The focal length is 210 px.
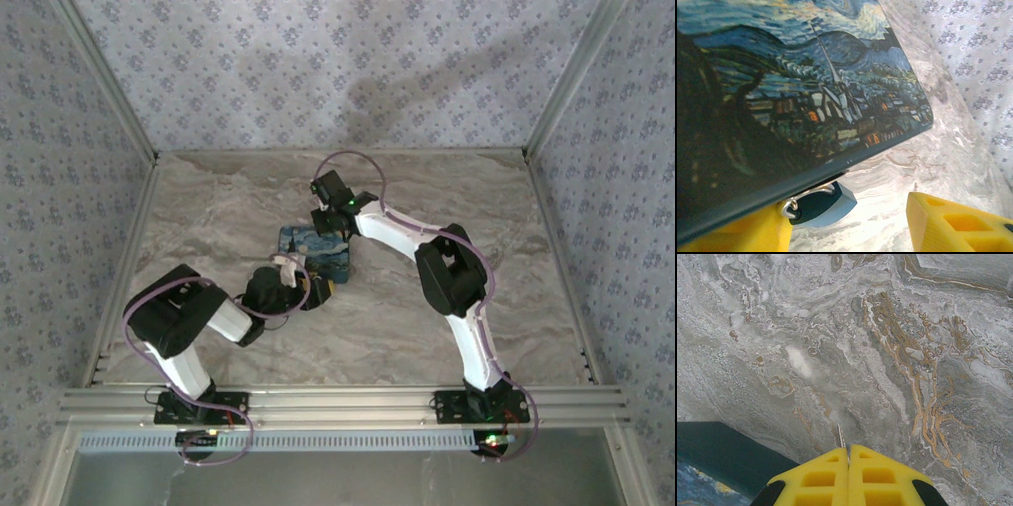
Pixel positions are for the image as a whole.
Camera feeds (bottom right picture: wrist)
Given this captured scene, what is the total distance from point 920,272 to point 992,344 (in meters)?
0.088

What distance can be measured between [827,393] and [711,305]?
0.445ft

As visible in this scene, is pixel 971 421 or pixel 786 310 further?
pixel 786 310

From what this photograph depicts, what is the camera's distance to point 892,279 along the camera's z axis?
0.185 m

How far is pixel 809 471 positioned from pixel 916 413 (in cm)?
11.3

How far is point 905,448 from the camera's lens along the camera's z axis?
156 millimetres

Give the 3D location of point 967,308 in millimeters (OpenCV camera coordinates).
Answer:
(107, -63, 177)

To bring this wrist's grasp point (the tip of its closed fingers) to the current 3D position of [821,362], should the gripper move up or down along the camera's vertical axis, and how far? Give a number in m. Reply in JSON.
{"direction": "up", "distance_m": 0.050}

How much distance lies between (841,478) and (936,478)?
0.118 m

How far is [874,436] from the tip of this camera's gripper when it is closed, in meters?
0.069

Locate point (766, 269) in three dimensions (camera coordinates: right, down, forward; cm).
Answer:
(-7.5, -10.5, 19.1)

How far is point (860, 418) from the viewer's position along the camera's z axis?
0.162 meters

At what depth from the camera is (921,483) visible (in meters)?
0.061

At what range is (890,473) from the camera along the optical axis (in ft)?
0.227

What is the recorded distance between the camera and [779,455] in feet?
0.507

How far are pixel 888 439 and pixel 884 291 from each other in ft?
0.418

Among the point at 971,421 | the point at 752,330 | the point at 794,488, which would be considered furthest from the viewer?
the point at 752,330

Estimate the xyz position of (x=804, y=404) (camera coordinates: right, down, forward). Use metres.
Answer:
(-0.034, 0.020, 0.165)

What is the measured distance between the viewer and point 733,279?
190 millimetres

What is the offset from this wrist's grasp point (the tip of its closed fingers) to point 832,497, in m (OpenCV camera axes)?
(-0.005, -0.003, -0.037)

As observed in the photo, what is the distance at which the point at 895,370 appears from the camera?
0.552ft

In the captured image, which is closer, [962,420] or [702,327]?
[962,420]

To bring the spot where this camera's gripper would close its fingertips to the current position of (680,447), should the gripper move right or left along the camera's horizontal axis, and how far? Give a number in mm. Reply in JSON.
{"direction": "left", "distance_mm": 79}

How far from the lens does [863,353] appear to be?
0.564ft

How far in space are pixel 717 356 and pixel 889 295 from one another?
0.160 meters

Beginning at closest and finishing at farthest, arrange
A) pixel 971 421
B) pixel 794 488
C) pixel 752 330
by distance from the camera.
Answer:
pixel 794 488
pixel 971 421
pixel 752 330
